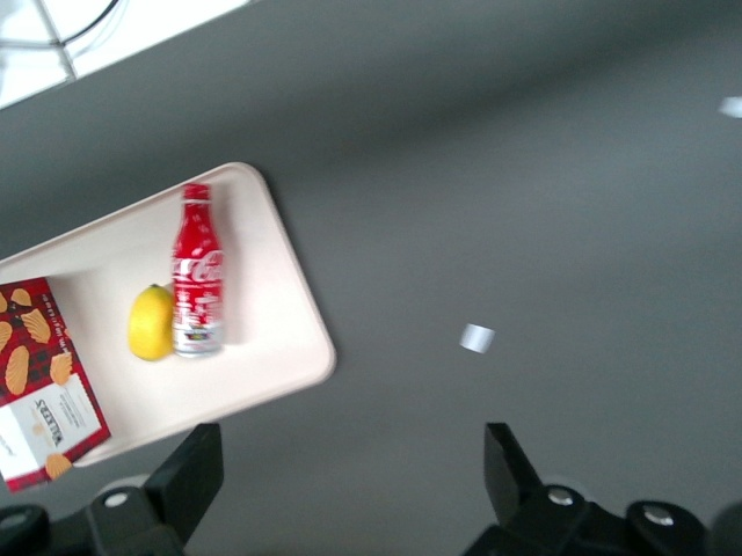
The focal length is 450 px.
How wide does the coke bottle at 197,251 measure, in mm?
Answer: Around 50 mm across.
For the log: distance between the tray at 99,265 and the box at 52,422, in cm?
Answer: Roughly 17.7 cm.
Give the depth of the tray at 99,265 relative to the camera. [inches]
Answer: 20.6 in or so.
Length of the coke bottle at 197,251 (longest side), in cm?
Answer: It measures roughly 18.5 cm.
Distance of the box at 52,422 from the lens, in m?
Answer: Looks like 0.467 m.
